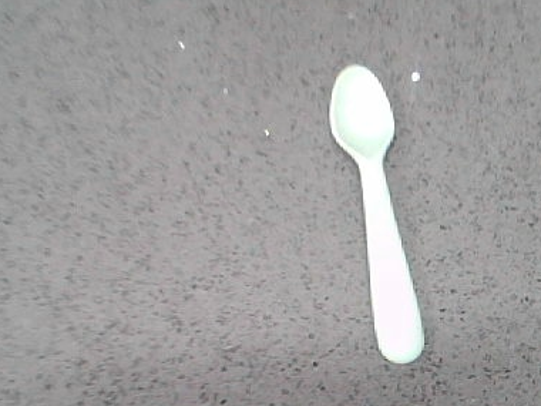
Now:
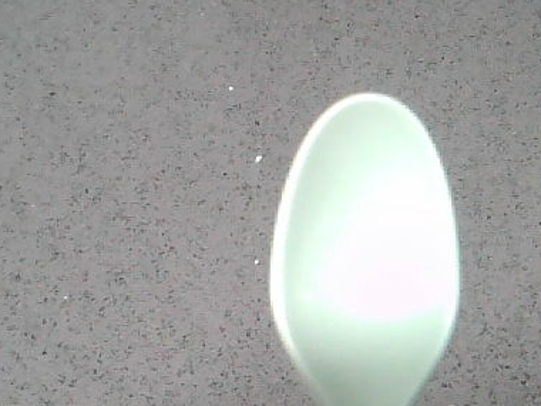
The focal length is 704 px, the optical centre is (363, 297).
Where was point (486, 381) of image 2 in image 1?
[489, 225]
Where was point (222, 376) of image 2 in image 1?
[189, 218]
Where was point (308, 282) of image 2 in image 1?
moved
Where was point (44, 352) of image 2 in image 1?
out of view
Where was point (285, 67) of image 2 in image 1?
out of view
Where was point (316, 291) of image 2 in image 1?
moved
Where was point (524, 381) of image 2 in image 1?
[531, 225]
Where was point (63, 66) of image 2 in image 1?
out of view
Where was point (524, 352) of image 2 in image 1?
[531, 195]
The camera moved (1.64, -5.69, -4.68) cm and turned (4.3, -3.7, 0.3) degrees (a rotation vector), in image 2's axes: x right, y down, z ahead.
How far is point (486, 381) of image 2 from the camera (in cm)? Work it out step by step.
Match in image 1: (489, 225)
Lens distortion: small
Without the rotation = (489, 225) rotated by (-4.3, 3.7, -0.3) degrees = (536, 277)
Disparity in y = 277 - 381 = -104 px
Pixels from centre = 277 - 297 = -20 px
Depth = (focal length * move down - pixels from centre * move ahead) / disparity = (704 * (-5.69) - (-20) * (-4.68)) / (-104) = (-4005.76 - 93.6) / (-104) = -4099.36 / (-104) = 39.4 cm
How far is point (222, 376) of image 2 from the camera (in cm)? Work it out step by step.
Match in image 1: (189, 218)
Lens distortion: small
Without the rotation = (189, 218) rotated by (-4.3, 3.7, -0.3) degrees = (237, 273)
Disparity in y = 273 - 376 = -103 px
Pixels from centre = 273 - 297 = -24 px
Depth = (focal length * move down - pixels from centre * move ahead) / disparity = (704 * (-5.69) - (-24) * (-4.68)) / (-103) = (-4005.76 - 112.32) / (-103) = -4118.08 / (-103) = 40.0 cm
